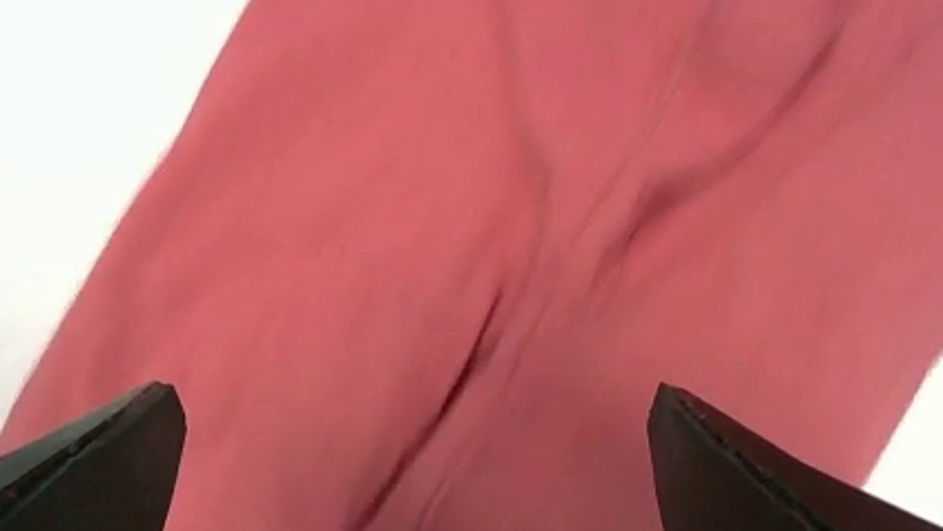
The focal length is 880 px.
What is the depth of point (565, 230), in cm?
26.5
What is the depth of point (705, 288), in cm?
25.5
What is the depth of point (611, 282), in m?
0.261
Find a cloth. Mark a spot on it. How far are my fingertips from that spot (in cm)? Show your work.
Where the fingertips would meet: at (413, 407), depth ≈ 14.9 cm
Cloth: at (632, 74), depth ≈ 26.4 cm
Ahead = object depth - fingertip depth = 26.4 - 14.9 = 11.5 cm
Right of the fingertips ≈ 6.1 cm
Down from the fingertips ≈ -8.8 cm
Total distance = sqrt(ahead^2 + right^2 + down^2) = sqrt(11.5^2 + 6.1^2 + (-8.8)^2) = 15.7 cm
